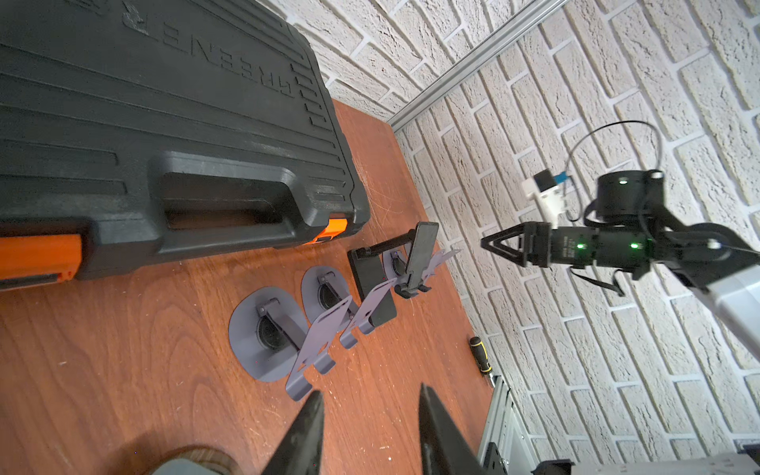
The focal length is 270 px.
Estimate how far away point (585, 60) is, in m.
0.555
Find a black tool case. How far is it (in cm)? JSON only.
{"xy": [175, 151], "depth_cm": 18.4}
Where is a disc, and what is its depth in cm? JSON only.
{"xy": [265, 352], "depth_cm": 26.0}
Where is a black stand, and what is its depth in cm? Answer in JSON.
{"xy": [365, 261], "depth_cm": 42.6}
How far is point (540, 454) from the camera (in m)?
0.706
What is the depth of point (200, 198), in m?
0.208
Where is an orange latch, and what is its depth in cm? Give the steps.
Position in the image: (336, 226)
Edge pixels: (307, 244), (346, 219)
Span in the image = √((346 − 307)² + (244 − 219)²) = 46 px
True span ≈ 5.3 cm
Depth = focal length × true span / span in the image = 270 × 5.3 / 46 = 31.1 cm
